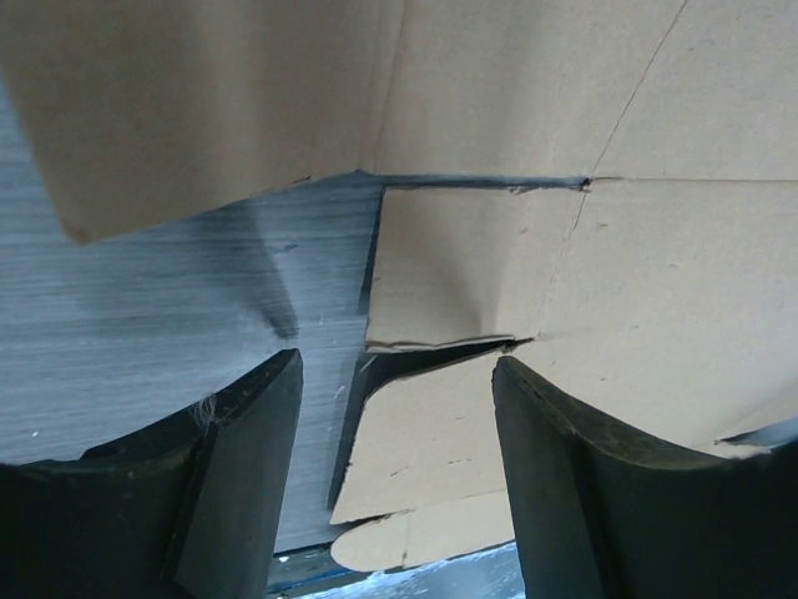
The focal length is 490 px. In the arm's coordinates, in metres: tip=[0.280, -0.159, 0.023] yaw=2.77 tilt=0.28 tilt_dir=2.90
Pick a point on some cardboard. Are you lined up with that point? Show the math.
Cardboard: pixel (226, 100)
Where the gripper would land: (382, 328)
Error right in the image ≈ -0.030 m
Error up in the image ≈ 0.082 m
Image right, in the arm's axes = (cos(yaw), sin(yaw)) = (cos(2.77), sin(2.77)) = (-0.932, 0.363)
Image up, in the arm's axes = (-sin(yaw), cos(yaw)) = (-0.363, -0.932)
Move = error right × image right + error up × image up = -0.030 × (-0.932, 0.363) + 0.082 × (-0.363, -0.932) = (-0.002, -0.087) m
Target = tip + move = (0.280, -0.159) + (-0.002, -0.087) = (0.278, -0.246) m
Distance to move = √((-0.002)² + (-0.087)²) = 0.087 m
Lined up (within 0.02 m)? 0.087 ≥ 0.02, so no
